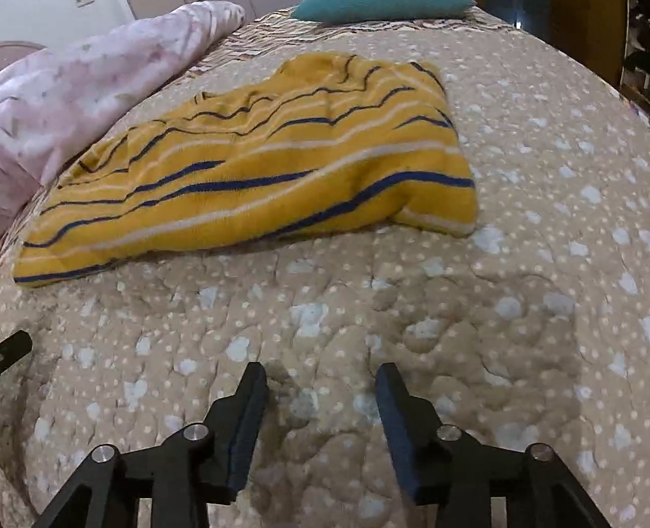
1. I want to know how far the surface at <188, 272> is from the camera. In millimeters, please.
Roughly 174 mm from the viewpoint.
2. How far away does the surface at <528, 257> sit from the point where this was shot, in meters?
Depth: 0.132 m.
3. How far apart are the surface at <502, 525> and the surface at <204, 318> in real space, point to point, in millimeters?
The distance is about 158 mm.
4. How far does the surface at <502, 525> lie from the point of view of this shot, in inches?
I'd say 2.7 in.
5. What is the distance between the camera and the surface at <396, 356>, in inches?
Its depth is about 4.8 in.
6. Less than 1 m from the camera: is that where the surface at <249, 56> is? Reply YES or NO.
YES
